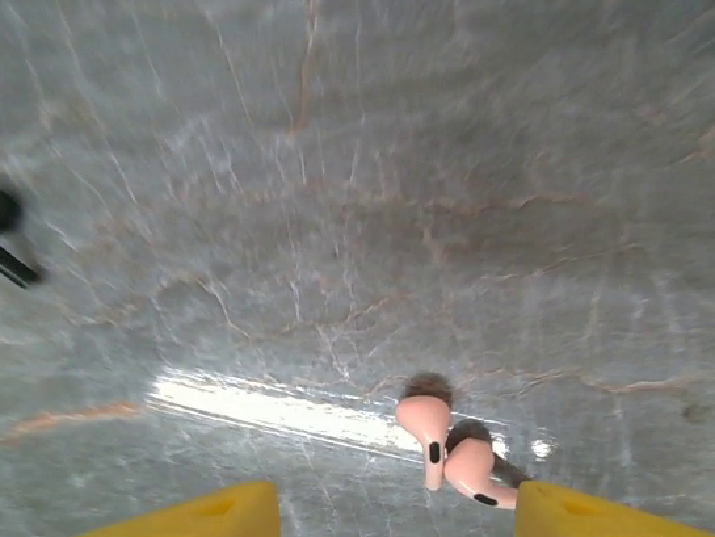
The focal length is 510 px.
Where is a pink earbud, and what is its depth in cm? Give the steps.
Position in the image: (470, 465)
Edges: (474, 498), (494, 456)
Size in the image = √((494 − 474)² + (498 − 456)²) = 47 px
Actual size ≈ 1.4 cm
Depth = focal length × actual size / size in the image = 510 × 1.4 / 47 = 15.2 cm
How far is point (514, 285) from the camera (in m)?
0.146
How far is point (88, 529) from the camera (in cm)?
19.1
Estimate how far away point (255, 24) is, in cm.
13.8
